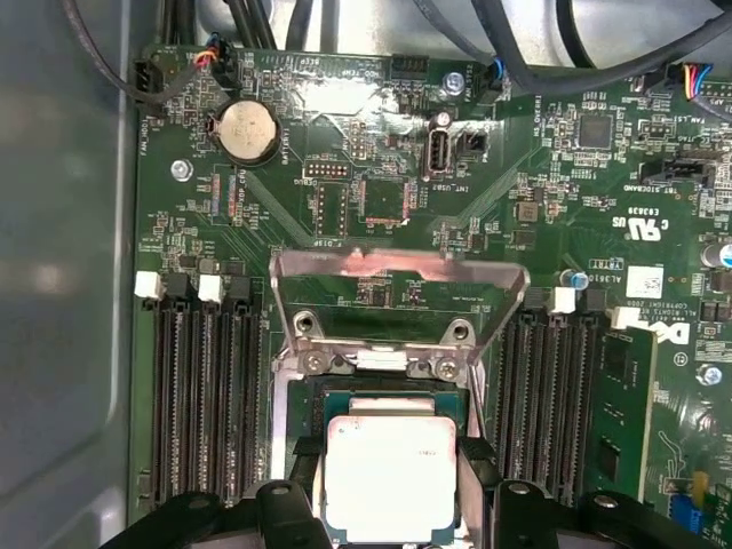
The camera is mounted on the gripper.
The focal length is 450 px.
Give me the range from the camera to the socket at (343, 388). Answer in a sentence. -> It's about 15.2 centimetres away.
quick q: the cpu at (389, 474) under 11 centimetres from the cam? -> no
In this picture, how far from the camera is the surface at (690, 66)? Tell me briefly. -> About 14.4 centimetres.
